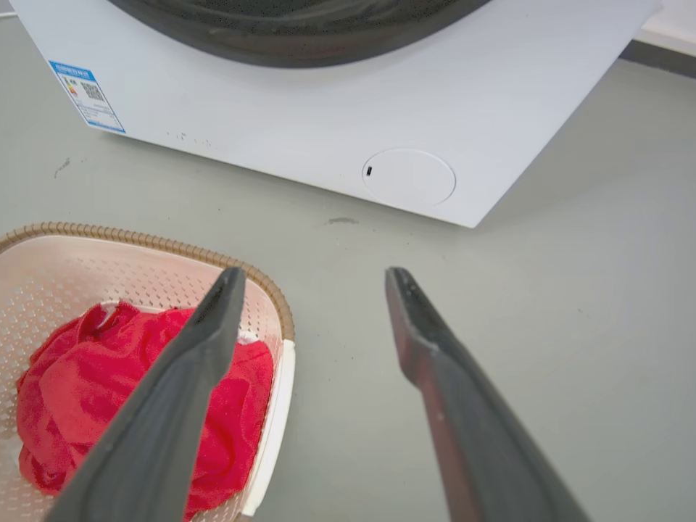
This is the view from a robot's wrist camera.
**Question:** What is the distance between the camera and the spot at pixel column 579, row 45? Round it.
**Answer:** Its depth is about 0.28 m.

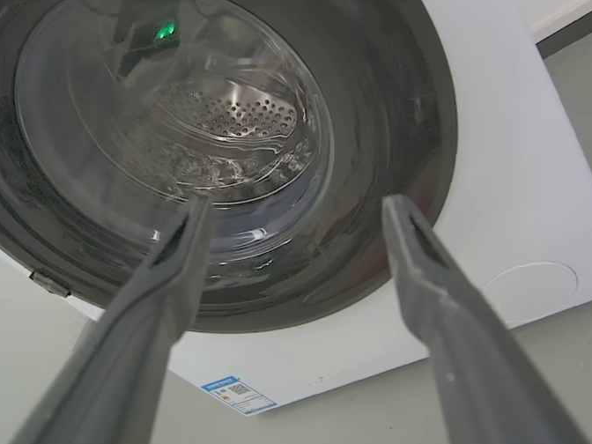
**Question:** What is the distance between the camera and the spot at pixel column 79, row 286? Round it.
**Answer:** Its depth is about 0.51 m.

